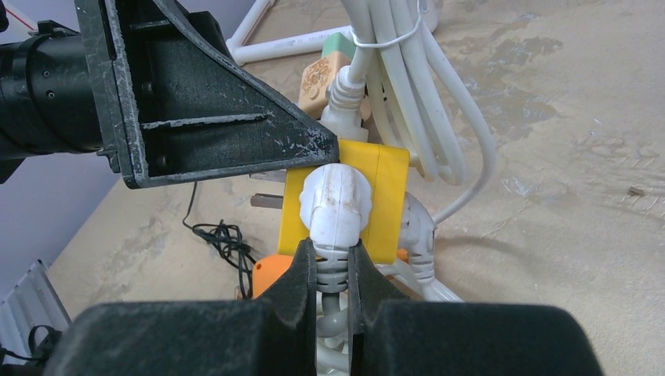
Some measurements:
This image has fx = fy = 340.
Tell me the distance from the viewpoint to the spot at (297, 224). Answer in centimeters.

around 15.6 cm

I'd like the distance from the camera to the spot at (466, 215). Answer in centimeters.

around 28.4 cm

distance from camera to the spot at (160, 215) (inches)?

around 19.3 in

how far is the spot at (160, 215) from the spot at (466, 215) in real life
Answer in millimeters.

around 418 mm

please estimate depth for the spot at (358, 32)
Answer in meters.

around 0.136 m

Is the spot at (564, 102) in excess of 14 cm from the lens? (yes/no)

yes

